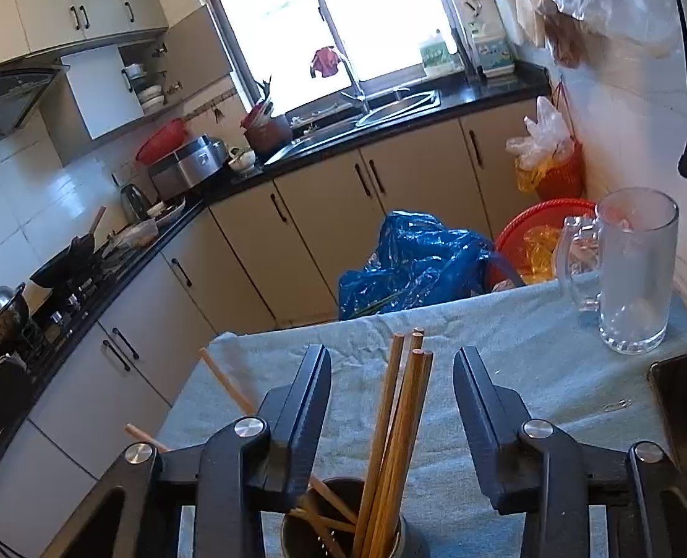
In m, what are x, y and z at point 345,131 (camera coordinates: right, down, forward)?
(0.001, -0.575, 1.416)

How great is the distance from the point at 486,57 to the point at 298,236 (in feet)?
3.627

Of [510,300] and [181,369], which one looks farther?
[181,369]

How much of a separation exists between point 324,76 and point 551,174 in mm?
1056

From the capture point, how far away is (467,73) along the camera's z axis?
1.411 meters

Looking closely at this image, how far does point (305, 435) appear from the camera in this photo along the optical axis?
0.085m

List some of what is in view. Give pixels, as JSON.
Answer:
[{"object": "glass mug", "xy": [632, 275]}]

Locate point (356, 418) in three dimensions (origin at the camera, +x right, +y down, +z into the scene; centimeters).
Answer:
(1.1, 15.3, 39.9)

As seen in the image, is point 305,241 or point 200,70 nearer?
point 305,241

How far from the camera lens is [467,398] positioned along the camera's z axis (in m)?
0.096

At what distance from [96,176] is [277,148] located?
951mm

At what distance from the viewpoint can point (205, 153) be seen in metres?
1.538

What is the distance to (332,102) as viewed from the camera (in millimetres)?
1786

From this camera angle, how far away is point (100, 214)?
3.863ft

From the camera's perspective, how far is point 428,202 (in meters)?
1.345

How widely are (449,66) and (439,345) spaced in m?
1.544

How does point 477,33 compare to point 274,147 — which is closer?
point 477,33

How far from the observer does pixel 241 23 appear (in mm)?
1643
